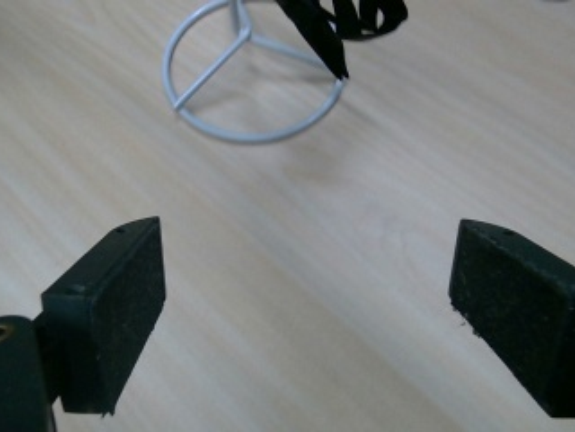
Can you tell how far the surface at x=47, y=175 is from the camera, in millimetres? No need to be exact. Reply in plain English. Approximately 261 mm.
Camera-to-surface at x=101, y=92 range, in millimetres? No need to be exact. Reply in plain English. Maybe 285 mm.
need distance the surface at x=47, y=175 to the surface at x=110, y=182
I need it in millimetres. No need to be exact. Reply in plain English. 45 mm or so.
